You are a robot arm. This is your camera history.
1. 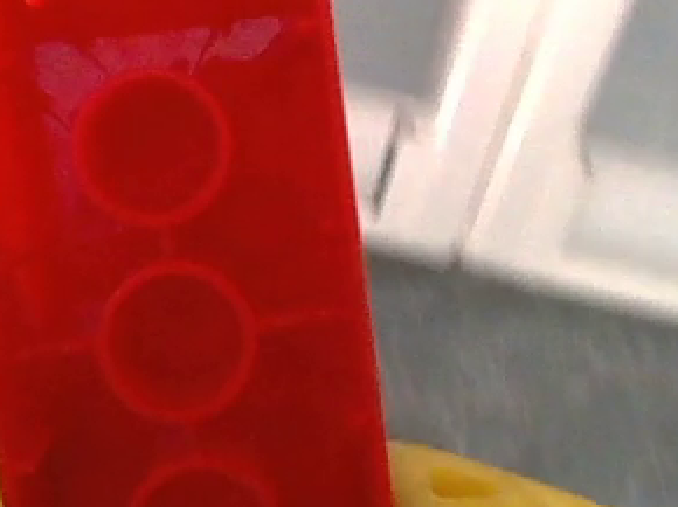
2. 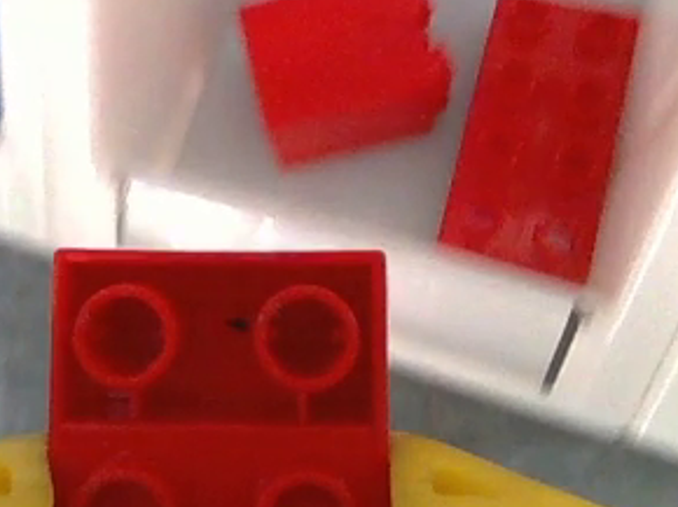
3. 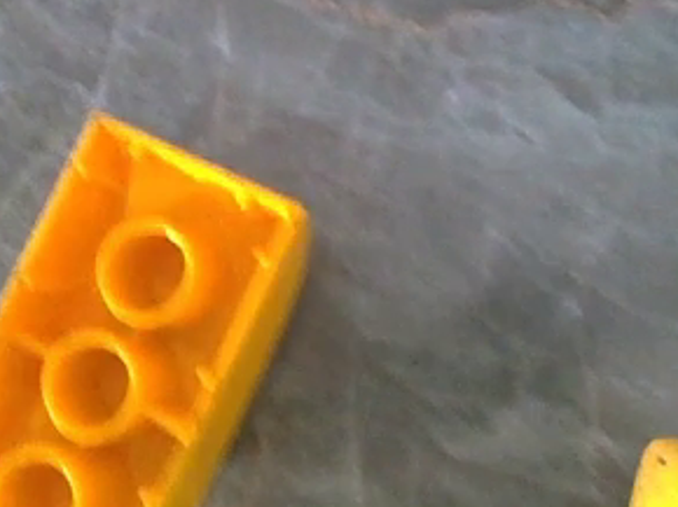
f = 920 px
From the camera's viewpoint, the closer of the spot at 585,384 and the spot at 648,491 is the spot at 648,491.
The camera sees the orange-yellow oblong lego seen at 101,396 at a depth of 12.0 centimetres.
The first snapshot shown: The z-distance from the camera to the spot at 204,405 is 7.1 centimetres.
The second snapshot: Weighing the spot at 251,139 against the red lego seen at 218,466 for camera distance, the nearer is the red lego seen at 218,466.
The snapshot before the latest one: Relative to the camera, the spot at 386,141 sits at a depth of 21.8 centimetres.
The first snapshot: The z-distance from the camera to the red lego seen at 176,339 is 7.1 centimetres.
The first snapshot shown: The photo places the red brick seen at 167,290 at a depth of 7.0 centimetres.
